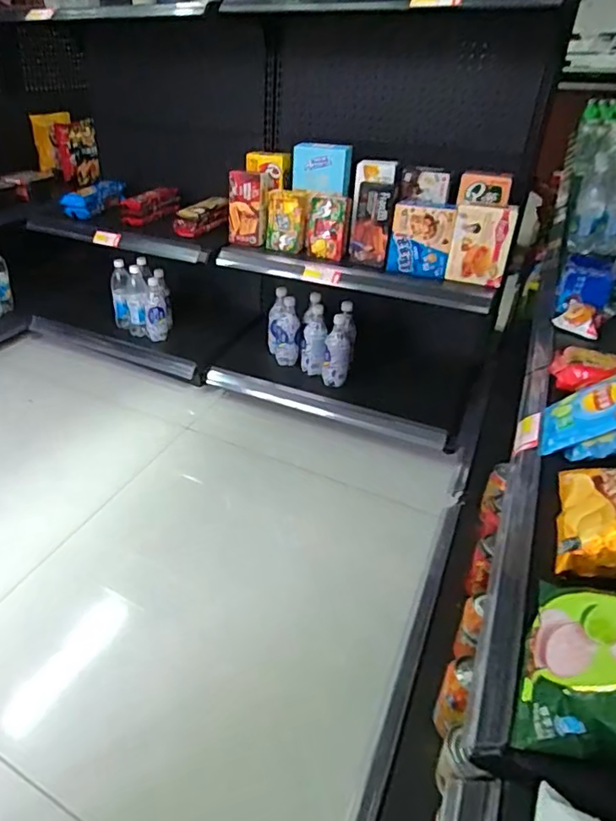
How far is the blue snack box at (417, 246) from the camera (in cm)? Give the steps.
Edge pixels: (425, 205), (413, 277)
Real size ≈ 17.5 cm
Size in pixels = √((425 - 413)² + (277 - 205)²) = 73 px
Focal length ≈ 550 px
Depth = focal length · real size / size in pixels = 550 · 17.5 / 73 = 131.8 cm
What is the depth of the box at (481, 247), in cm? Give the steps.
Edge pixels: (488, 206), (473, 286)
Real size ≈ 18.6 cm
Size in pixels = √((488 - 473)² + (286 - 206)²) = 81 px
Depth = focal length · real size / size in pixels = 550 · 18.6 / 81 = 126.3 cm
